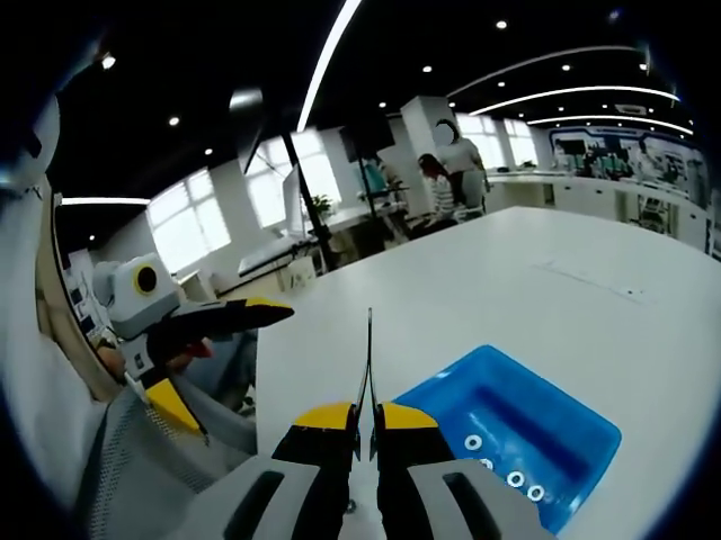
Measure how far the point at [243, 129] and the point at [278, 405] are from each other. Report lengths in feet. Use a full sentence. The direct distance between the point at [243, 129] and the point at [278, 405] works out to 3.0 feet.
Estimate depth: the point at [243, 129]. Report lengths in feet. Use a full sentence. The camera is separated from the point at [243, 129] by 2.2 feet.
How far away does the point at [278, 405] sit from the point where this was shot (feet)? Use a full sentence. The distance from the camera to the point at [278, 405] is 0.9 feet.
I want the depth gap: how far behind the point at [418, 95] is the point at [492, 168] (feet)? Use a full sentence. Seen from the camera, the point at [492, 168] lies further off than the point at [418, 95] by about 4.8 feet.
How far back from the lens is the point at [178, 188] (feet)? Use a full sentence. The range from the camera to the point at [178, 188] is 10.1 feet.
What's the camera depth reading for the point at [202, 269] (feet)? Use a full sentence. Relative to the camera, the point at [202, 269] sits at a depth of 12.0 feet.
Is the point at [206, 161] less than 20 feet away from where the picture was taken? yes
